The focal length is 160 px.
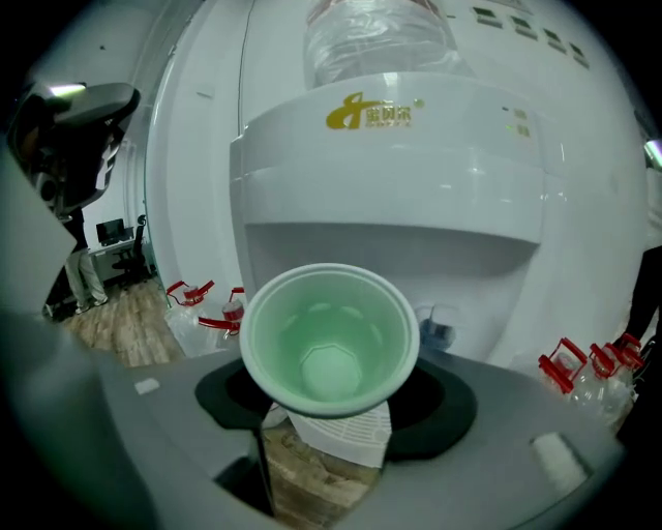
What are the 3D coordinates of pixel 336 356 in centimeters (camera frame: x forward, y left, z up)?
(9.2, -0.3, -6.0)

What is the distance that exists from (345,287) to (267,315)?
0.045 meters

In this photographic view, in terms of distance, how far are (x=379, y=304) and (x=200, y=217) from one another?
82.8 cm

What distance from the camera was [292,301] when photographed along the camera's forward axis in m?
0.087

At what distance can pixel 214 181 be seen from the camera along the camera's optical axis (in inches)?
22.56

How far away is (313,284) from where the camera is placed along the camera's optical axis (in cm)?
8.9

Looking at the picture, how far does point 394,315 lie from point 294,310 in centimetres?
5.5

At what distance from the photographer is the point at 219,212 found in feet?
1.987

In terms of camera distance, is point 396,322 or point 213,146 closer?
point 396,322

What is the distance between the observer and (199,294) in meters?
0.475

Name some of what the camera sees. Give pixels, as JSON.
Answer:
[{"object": "bluish tap", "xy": [434, 333]}]

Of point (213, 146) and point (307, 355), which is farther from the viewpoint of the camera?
point (213, 146)

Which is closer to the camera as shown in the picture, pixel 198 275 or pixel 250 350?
pixel 250 350

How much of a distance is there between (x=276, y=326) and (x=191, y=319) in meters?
0.652

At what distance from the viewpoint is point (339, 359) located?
90 mm

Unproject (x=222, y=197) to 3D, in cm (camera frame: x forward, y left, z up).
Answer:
(57.1, 47.2, 28.5)

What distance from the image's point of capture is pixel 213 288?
2.030 feet

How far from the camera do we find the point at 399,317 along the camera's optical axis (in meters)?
0.070
